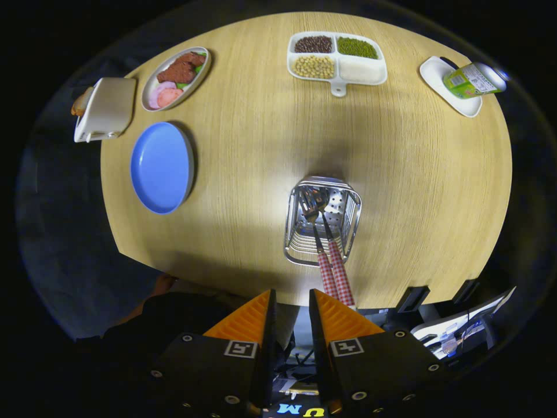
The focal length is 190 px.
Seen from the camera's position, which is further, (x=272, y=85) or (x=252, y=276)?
(x=252, y=276)

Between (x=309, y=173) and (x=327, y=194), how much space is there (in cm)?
4.4

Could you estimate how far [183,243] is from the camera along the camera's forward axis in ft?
1.320

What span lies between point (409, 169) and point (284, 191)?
0.198 meters

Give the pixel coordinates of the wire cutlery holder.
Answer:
(351, 224)

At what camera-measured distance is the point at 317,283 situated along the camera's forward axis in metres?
0.341

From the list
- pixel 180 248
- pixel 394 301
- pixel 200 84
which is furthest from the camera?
pixel 180 248

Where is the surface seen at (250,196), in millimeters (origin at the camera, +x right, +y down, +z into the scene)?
(-46, -24, 315)

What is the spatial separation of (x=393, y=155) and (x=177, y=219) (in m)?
0.431

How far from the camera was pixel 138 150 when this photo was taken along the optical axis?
328 millimetres

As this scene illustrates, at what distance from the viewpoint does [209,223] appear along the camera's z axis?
14.15 inches

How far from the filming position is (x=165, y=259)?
44.8 cm

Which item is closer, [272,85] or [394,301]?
[272,85]

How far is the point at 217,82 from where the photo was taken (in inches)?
10.17

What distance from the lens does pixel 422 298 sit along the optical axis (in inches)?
10.68

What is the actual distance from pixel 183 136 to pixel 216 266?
0.318 metres

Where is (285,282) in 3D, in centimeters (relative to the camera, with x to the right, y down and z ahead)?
(1.2, 17.1, 36.1)

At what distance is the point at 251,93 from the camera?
253 millimetres
